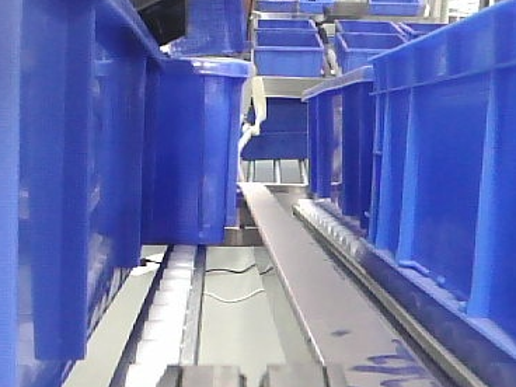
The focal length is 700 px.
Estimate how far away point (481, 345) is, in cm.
32.8
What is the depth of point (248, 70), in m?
0.67
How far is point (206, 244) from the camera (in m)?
0.70
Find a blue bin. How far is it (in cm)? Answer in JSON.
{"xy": [194, 117], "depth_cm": 67.3}
